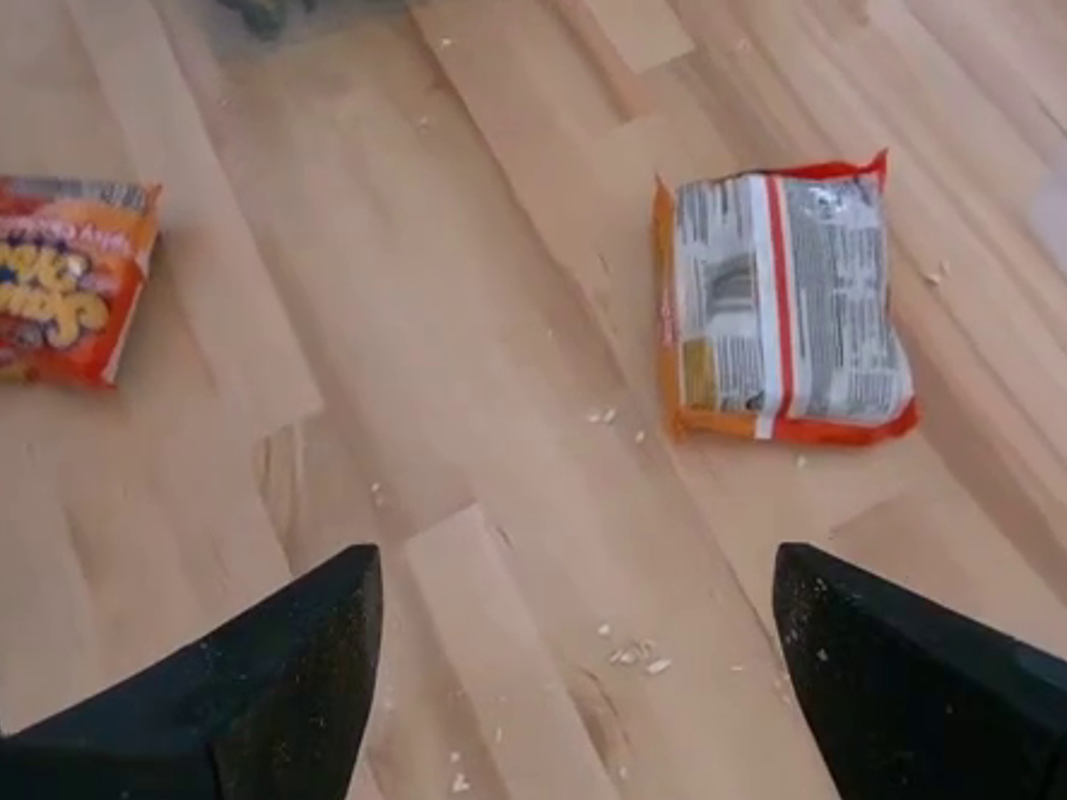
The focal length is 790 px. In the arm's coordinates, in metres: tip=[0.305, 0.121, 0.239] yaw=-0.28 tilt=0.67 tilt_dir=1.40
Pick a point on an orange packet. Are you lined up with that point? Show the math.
Orange packet: at (786, 369)
Where the gripper would land if lowered vertically: (584, 651)
Gap right in the image ≈ 0.093 m
Gap up in the image ≈ 0.121 m
Image right, in the arm's axes = (cos(yaw), sin(yaw)) = (cos(-0.28), sin(-0.28)) = (0.961, -0.276)
Image up, in the arm's axes = (-sin(yaw), cos(yaw)) = (0.276, 0.961)
Move = gap right · image right + gap up · image up = 0.093 · (0.961, -0.276) + 0.121 · (0.276, 0.961) = (0.123, 0.091) m
New position = tip + move = (0.305, 0.121) + (0.123, 0.091) = (0.428, 0.212) m
Distance to move = √(0.123² + 0.091²) = 0.153 m
Lined up (within 0.02 m)? 0.153 ≥ 0.02, so no
